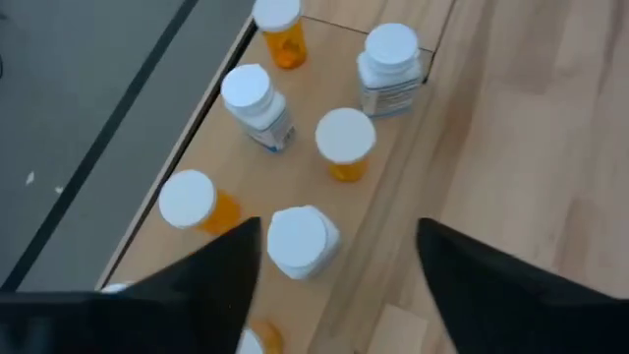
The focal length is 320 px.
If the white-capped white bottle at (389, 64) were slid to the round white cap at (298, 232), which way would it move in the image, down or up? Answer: down
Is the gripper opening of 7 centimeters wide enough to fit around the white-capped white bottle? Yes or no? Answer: yes
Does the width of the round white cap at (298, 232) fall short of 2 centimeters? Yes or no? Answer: no
